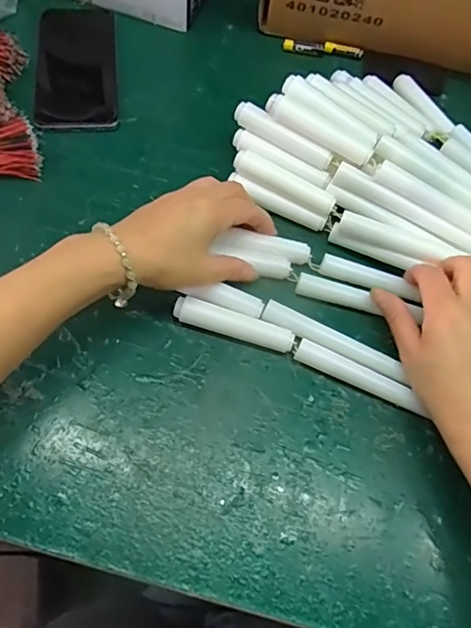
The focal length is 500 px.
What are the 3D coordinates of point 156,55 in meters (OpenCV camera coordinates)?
(-0.078, -0.255, 0.492)

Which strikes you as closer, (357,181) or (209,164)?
(357,181)

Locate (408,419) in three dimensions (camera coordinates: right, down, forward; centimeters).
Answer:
(12.3, 7.5, 35.6)

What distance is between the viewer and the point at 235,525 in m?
0.317

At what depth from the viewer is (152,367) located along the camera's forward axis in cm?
35.8

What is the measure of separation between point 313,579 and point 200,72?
0.451m

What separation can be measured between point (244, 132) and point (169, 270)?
0.158 meters

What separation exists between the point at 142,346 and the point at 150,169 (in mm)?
168

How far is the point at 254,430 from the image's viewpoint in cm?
34.3

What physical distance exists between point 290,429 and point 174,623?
34.0 centimetres

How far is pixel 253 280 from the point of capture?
384 millimetres

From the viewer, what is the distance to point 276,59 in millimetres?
510

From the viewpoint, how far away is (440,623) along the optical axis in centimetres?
30.4

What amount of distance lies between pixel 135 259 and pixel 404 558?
0.255 m

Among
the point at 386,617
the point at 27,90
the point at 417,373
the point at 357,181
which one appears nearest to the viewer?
the point at 386,617

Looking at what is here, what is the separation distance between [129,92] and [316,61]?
0.646ft

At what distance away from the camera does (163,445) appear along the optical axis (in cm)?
33.5

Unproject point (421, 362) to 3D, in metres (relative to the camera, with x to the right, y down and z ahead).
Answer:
(0.126, 0.033, 0.338)

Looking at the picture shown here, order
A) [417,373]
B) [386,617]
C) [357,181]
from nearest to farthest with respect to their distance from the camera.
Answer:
1. [386,617]
2. [417,373]
3. [357,181]

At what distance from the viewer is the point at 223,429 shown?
0.342 meters

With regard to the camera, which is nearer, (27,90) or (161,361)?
(161,361)

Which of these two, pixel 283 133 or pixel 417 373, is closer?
pixel 417 373

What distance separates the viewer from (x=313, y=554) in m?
0.314
